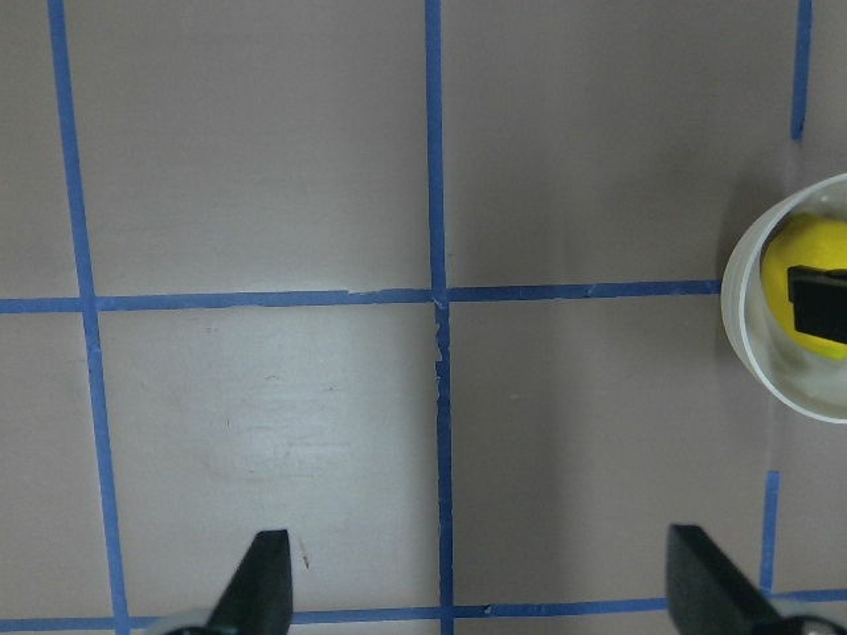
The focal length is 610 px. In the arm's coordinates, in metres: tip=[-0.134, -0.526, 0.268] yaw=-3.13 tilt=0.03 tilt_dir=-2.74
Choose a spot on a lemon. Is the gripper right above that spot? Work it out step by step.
Lemon: pixel (813, 241)
Spot straight below the gripper: (435, 364)
Error right in the picture ≈ 0.233 m
Error up in the picture ≈ 0.078 m
Picture right, in the arm's axes = (cos(yaw), sin(yaw)) = (cos(-3.13), sin(-3.13)) = (-1.000, -0.012)
Picture up, in the arm's axes = (-sin(yaw), cos(yaw)) = (0.012, -1.000)
Move = error right × picture right + error up × picture up = 0.233 × (-1.000, -0.012) + 0.078 × (0.012, -1.000) = (-0.232, -0.081) m
Goal = tip + move = (-0.134, -0.526) + (-0.232, -0.081) = (-0.366, -0.607) m
Distance to move = √((-0.232)² + (-0.081)²) = 0.246 m
Lined up (within 0.02 m)? 0.246 ≥ 0.02, so no
